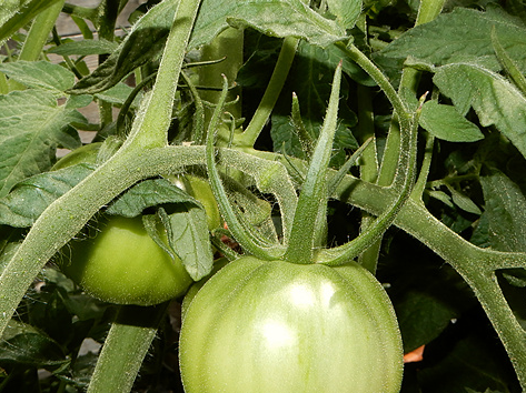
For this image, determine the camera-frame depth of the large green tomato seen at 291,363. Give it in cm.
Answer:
23.9 cm.
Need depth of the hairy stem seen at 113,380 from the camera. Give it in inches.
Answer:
12.9 in.
